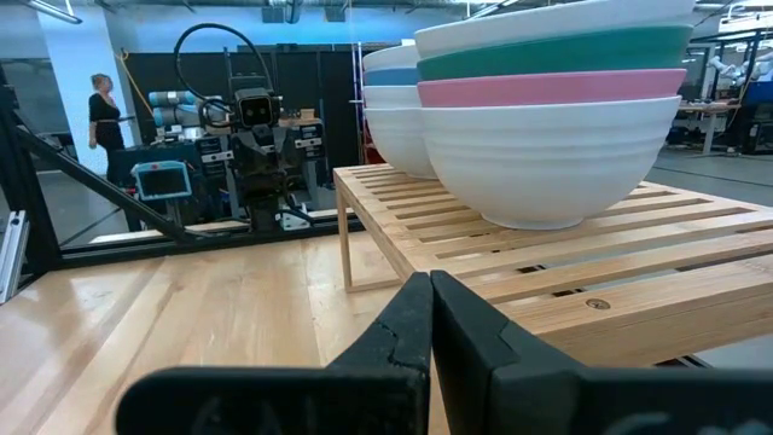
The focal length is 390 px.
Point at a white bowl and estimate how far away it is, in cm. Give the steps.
Location: (540, 163)
Edges: (436, 171), (653, 161)
Apparent size = sqrt((653 - 436)**2 + (171 - 161)**2) = 217 px
Physical size ~ 11.1 cm
Distance from the camera = focal length * physical size / apparent size = 390 * 11.1 / 217 = 19.9 cm
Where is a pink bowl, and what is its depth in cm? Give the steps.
Location: (562, 88)
Edges: (419, 94), (681, 83)
Apparent size = sqrt((681 - 419)**2 + (94 - 83)**2) = 262 px
Physical size ~ 12.5 cm
Distance from the camera = focal length * physical size / apparent size = 390 * 12.5 / 262 = 18.6 cm
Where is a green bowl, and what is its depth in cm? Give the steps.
Location: (637, 47)
Edges: (555, 37), (556, 71)
Apparent size = sqrt((556 - 555)**2 + (71 - 37)**2) = 34 px
Physical size ~ 1.4 cm
Distance from the camera = focal length * physical size / apparent size = 390 * 1.4 / 34 = 16.1 cm
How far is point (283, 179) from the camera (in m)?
0.717
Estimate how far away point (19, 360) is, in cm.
42.0
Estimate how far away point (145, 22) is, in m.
4.976
